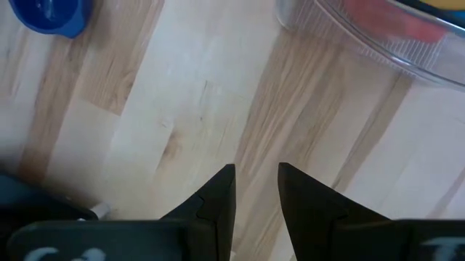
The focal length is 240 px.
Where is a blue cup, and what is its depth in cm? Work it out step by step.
Location: (52, 17)
Edges: (19, 19), (89, 19)
Apparent span = 89 - 19 = 70 px
True span ≈ 4.7 cm
Depth = focal length × true span / apparent span = 240 × 4.7 / 70 = 16.1 cm
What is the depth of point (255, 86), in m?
0.18
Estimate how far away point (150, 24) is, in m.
0.18
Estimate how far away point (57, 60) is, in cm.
18.7
